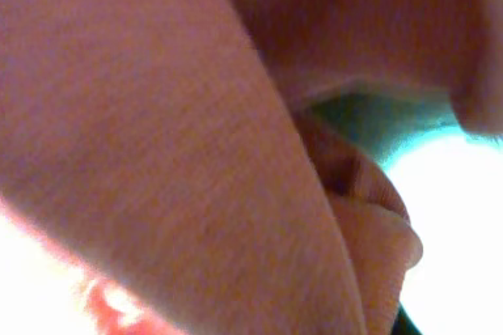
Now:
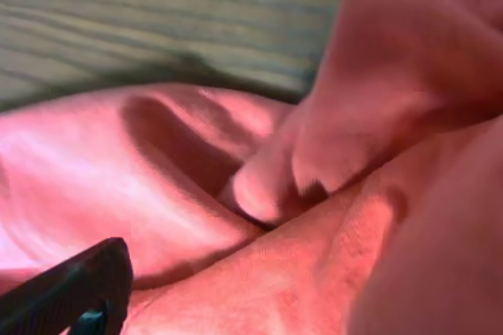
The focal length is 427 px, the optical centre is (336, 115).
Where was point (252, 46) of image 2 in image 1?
out of view
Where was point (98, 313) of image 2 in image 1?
on the gripper
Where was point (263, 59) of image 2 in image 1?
out of view
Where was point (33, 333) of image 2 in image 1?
on the gripper
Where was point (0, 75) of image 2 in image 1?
out of view
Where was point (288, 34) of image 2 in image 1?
out of view
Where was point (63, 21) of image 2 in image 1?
out of view
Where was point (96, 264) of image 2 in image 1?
on the gripper
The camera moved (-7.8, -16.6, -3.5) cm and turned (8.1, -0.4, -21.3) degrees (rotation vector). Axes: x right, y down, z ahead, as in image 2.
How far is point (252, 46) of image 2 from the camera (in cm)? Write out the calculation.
Match in image 1: out of view, so can't triangulate
Depth by eye ≈ 13.5 cm
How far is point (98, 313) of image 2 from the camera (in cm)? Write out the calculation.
Match in image 1: it moves with the camera, so can't triangulate
Depth by eye ≈ 8.4 cm
